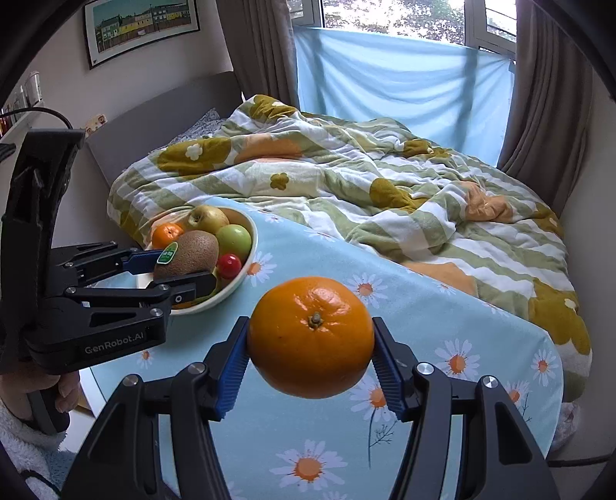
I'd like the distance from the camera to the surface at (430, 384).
6.5 centimetres or so.
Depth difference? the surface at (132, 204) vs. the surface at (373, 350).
The gap is 67.7 centimetres.
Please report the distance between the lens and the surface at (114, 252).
About 13.9 centimetres.
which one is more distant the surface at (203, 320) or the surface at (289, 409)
The surface at (203, 320), it's more distant.
